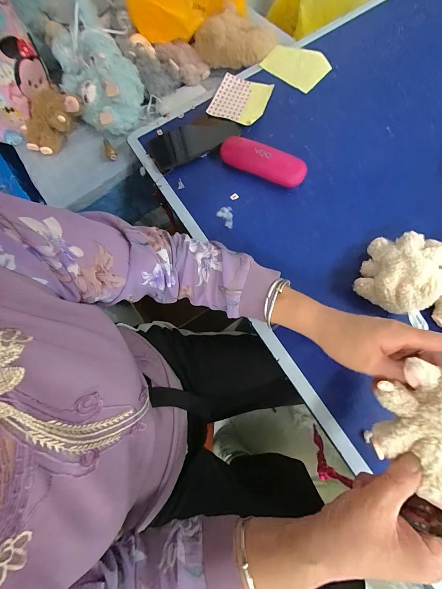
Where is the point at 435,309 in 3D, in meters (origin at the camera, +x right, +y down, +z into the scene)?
(0.293, 0.021, 0.346)

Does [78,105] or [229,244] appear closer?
[229,244]

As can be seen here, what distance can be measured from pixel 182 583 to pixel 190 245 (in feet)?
1.213

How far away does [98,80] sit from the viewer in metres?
0.474

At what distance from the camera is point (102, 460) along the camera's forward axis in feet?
0.805

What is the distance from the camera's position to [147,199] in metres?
0.592

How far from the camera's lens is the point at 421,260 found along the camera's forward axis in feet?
1.034

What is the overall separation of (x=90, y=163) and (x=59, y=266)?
0.391m

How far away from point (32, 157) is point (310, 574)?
75.6 cm

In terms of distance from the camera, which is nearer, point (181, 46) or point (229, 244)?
point (229, 244)

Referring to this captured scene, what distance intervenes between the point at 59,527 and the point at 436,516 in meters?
0.313

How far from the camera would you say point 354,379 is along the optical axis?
34.3 centimetres

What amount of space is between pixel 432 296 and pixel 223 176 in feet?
1.177

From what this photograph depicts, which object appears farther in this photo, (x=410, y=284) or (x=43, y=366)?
(x=410, y=284)

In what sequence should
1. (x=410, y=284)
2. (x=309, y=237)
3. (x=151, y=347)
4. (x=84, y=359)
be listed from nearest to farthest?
(x=84, y=359), (x=410, y=284), (x=309, y=237), (x=151, y=347)

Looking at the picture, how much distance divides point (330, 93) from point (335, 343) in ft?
1.609

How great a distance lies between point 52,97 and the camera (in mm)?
488

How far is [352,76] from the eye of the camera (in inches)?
19.67

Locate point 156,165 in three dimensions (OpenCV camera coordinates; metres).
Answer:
(-0.116, -0.235, 0.460)

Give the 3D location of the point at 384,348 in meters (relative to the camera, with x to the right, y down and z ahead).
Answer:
(0.166, 0.054, 0.257)

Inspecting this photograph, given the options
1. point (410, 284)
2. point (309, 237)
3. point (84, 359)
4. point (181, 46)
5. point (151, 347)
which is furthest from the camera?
point (181, 46)

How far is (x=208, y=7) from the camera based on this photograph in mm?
477

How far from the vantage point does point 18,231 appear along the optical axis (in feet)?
0.627
